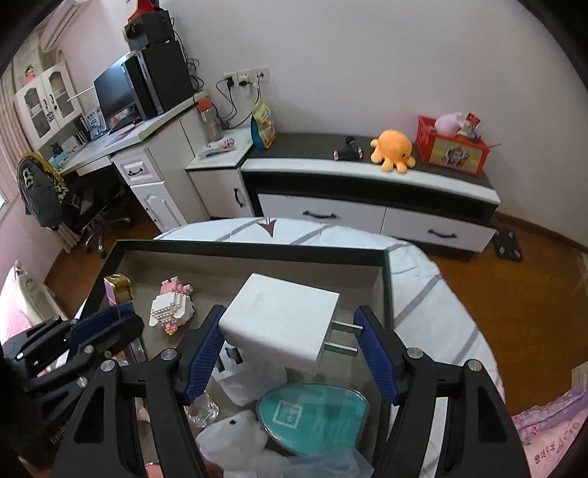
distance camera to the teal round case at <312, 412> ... 11cm
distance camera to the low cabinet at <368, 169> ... 81cm
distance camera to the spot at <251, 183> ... 101cm
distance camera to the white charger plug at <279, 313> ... 10cm
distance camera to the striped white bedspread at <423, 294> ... 18cm
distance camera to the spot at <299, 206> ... 103cm
